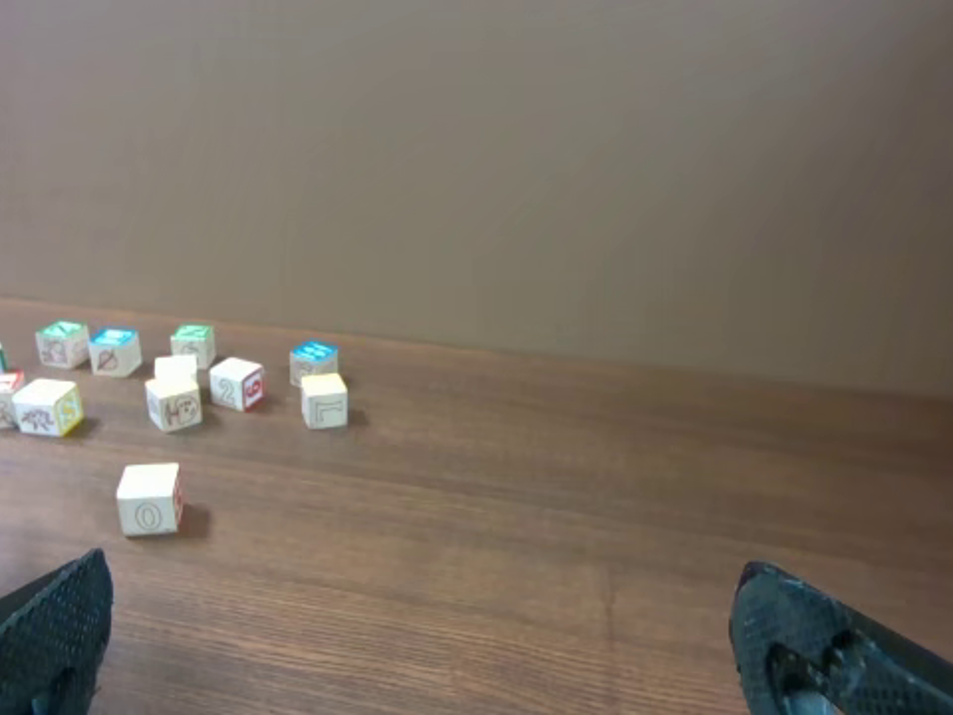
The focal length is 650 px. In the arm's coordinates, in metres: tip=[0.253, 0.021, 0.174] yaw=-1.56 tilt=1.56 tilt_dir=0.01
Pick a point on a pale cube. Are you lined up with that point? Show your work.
Pale cube: pixel (147, 495)
Where the gripper would land, going straight down: below the image
Offset right in the image: about -0.146 m
Offset up in the image: about 0.219 m
Image right, in the arm's axes = (cos(yaw), sin(yaw)) = (cos(-1.56), sin(-1.56)) = (0.011, -1.000)
Image up, in the arm's axes = (-sin(yaw), cos(yaw)) = (1.000, 0.011)
Move = offset right * image right + offset up * image up = -0.146 * (0.011, -1.000) + 0.219 * (1.000, 0.011) = (0.217, 0.148) m
New position = tip + move = (0.253, 0.021) + (0.217, 0.148) = (0.470, 0.169) m
Length of the move = sqrt(0.217^2 + 0.148^2) = 0.263 m
Lined up (within 0.02 m)? 0.263 >= 0.02, so no
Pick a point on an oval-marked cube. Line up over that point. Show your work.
Oval-marked cube: pixel (46, 408)
Where the gripper would land, going straight down: below the image
Offset right in the image: about -0.256 m
Offset up in the image: about 0.314 m
Image right, in the arm's axes = (cos(yaw), sin(yaw)) = (cos(-1.56), sin(-1.56)) = (0.011, -1.000)
Image up, in the arm's axes = (-sin(yaw), cos(yaw)) = (1.000, 0.011)
Move = offset right * image right + offset up * image up = -0.256 * (0.011, -1.000) + 0.314 * (1.000, 0.011) = (0.311, 0.259) m
New position = tip + move = (0.253, 0.021) + (0.311, 0.259) = (0.564, 0.280) m
Length of the move = sqrt(0.311^2 + 0.259^2) = 0.405 m
Lined up already (within 0.02 m)? 0.405 >= 0.02, so no
